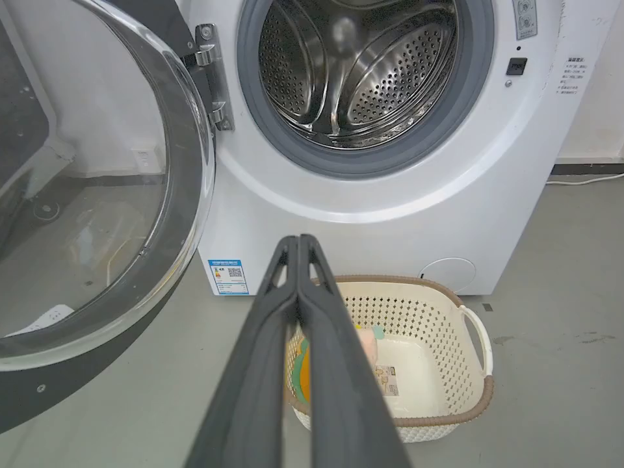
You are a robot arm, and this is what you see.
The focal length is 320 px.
> Camera-to-surface at (x=237, y=100) range?
A: 19.7 centimeters
B: 29.8 centimeters
C: 45.0 centimeters
C: 45.0 centimeters
> Camera-to-surface at (x=446, y=313) range?
A: 78.4 centimeters
B: 54.5 centimeters
C: 113.0 centimeters
D: 37.8 centimeters
B: 54.5 centimeters
> Camera-to-surface at (x=469, y=314) range?
A: 29.3 centimeters
B: 48.9 centimeters
B: 48.9 centimeters
